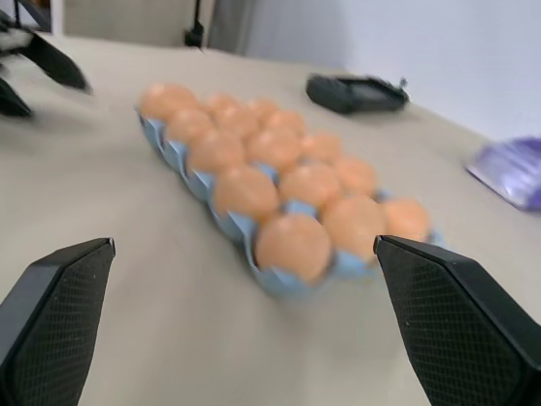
How wide is the egg at (292, 244), so I know how far to open the claw?
41 millimetres.
